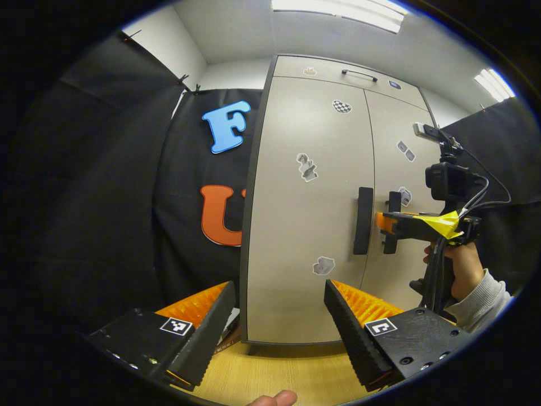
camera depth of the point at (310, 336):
327 millimeters
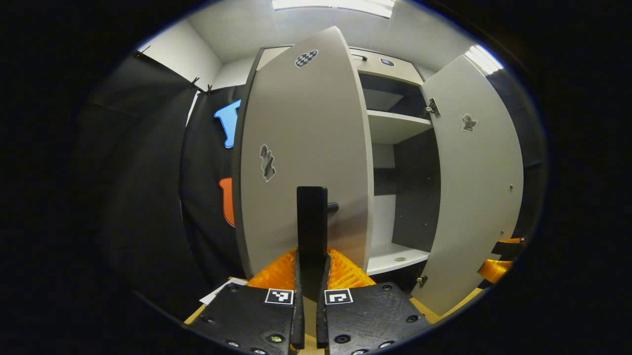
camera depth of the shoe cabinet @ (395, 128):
389 millimeters
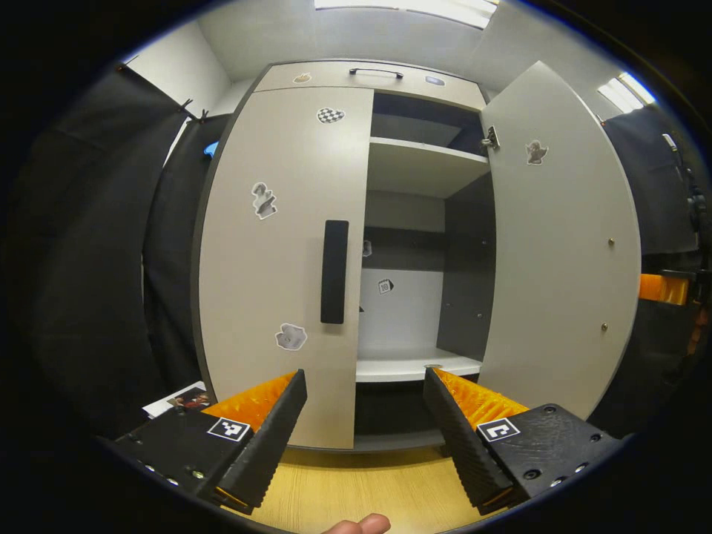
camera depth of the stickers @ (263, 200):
317 millimeters
